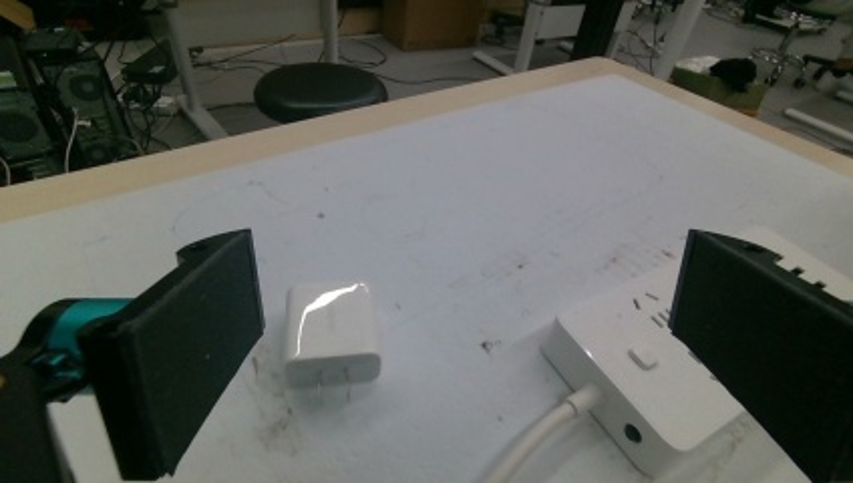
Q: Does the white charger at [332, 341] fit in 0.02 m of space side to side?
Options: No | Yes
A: No
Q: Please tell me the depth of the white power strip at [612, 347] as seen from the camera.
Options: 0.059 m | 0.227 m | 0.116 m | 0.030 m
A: 0.227 m
